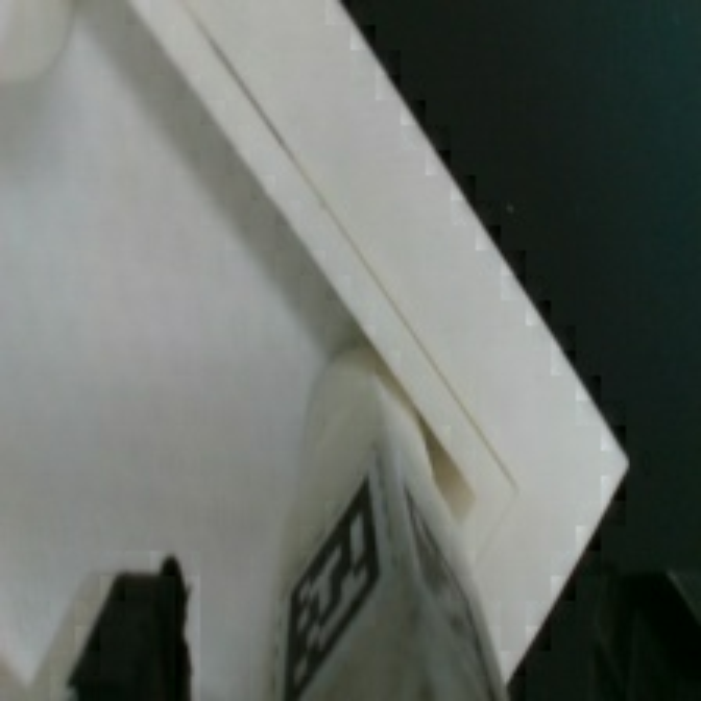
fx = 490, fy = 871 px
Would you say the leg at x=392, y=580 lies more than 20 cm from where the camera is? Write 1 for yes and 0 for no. 0
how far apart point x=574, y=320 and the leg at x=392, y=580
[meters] 0.099
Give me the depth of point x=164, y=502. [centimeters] 14.8
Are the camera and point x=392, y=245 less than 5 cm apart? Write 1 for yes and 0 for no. 0
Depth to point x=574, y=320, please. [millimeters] 146
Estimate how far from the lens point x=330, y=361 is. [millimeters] 142
